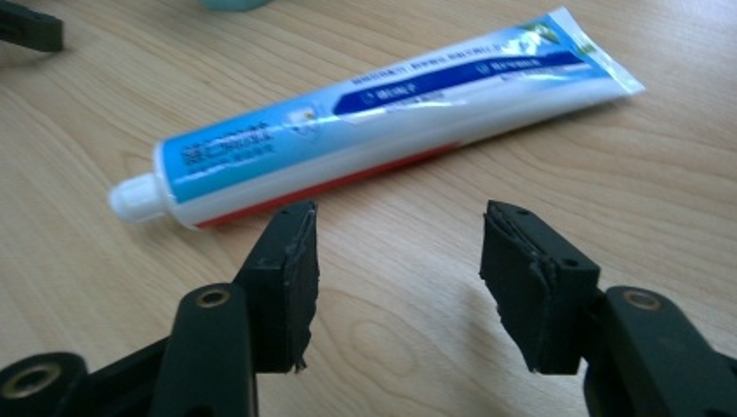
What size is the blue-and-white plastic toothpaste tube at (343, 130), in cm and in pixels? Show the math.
Actual size ≈ 21.4 cm
Edges: (110, 204), (602, 49)
Size in the image = √((602 - 110)² + (204 - 49)²) = 516 px
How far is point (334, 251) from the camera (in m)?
0.149
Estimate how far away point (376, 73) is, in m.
0.150
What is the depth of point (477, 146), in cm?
16.1
